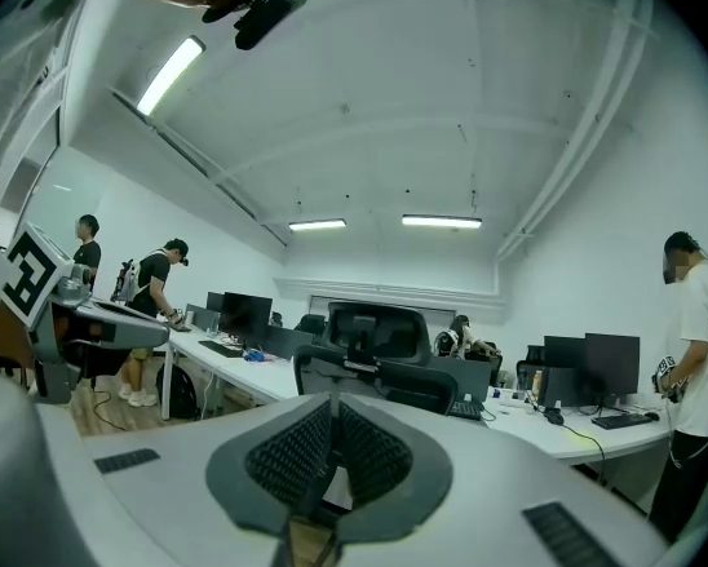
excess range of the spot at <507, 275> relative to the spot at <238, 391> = 1.44m
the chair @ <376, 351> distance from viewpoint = 0.51m
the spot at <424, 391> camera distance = 0.47m
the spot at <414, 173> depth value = 2.84m
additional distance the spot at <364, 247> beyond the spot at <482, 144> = 2.59m
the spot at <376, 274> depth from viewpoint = 4.42m
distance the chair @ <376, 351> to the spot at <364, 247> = 4.24m
